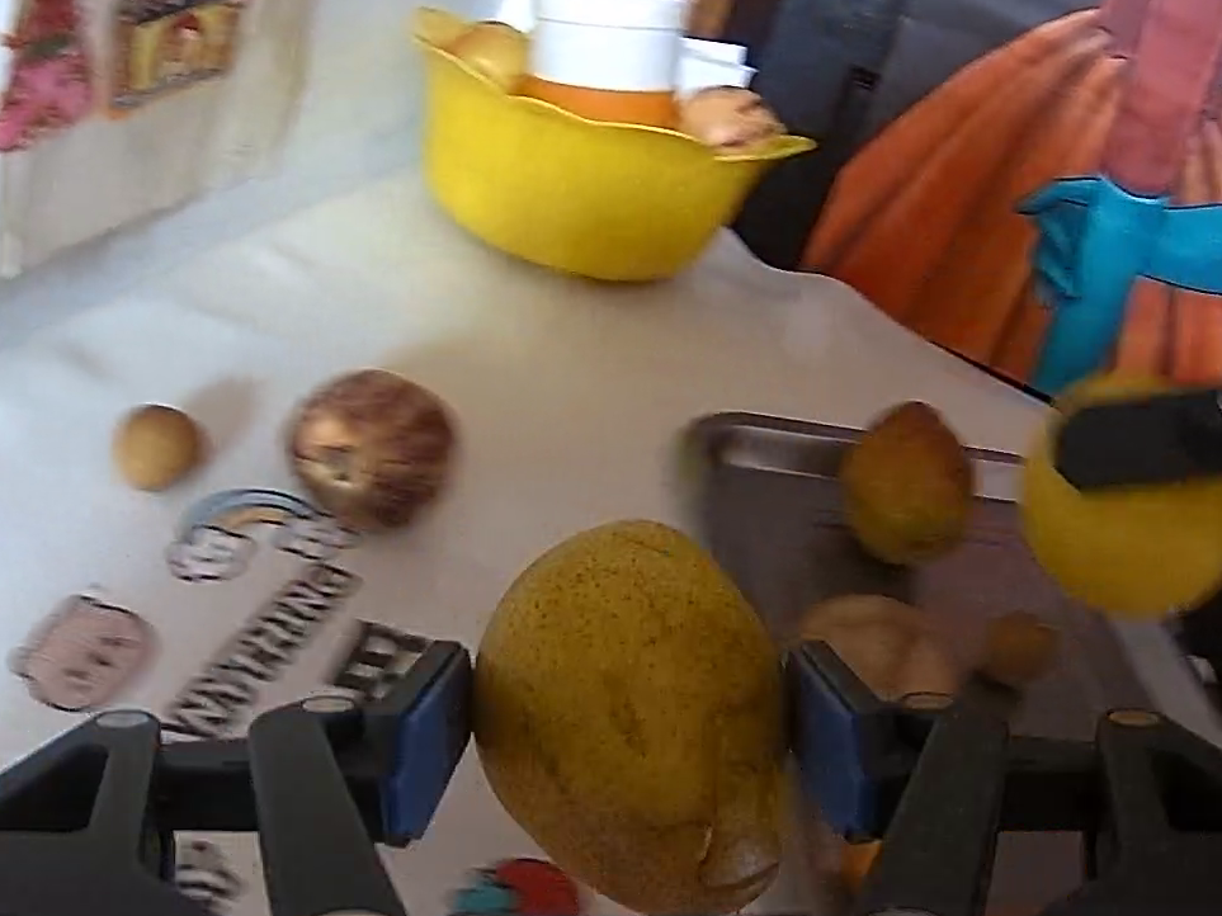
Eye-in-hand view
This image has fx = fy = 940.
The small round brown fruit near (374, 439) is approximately 4.7 cm in width.
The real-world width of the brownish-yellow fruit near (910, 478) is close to 5.3 cm.
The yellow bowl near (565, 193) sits 43.0 cm from the camera.
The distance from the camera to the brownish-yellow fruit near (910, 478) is 32.8 cm.
